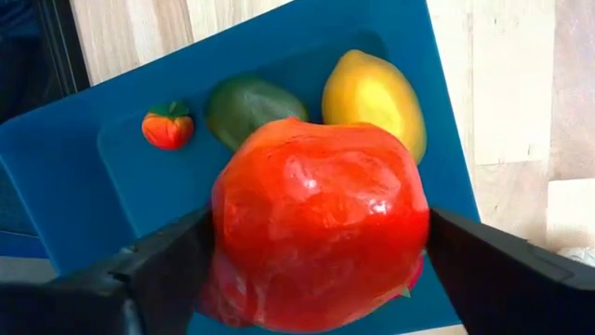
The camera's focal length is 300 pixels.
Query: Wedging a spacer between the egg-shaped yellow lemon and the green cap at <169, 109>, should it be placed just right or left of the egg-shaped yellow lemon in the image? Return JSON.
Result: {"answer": "left"}
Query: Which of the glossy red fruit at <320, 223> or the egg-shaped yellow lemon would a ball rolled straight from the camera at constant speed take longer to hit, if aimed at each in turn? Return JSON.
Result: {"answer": "the egg-shaped yellow lemon"}
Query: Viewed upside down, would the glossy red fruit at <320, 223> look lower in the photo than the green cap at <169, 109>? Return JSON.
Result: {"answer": "no"}
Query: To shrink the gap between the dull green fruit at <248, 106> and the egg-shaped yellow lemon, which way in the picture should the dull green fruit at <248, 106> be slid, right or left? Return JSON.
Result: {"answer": "right"}
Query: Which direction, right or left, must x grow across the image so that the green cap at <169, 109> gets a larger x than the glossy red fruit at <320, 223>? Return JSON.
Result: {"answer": "left"}
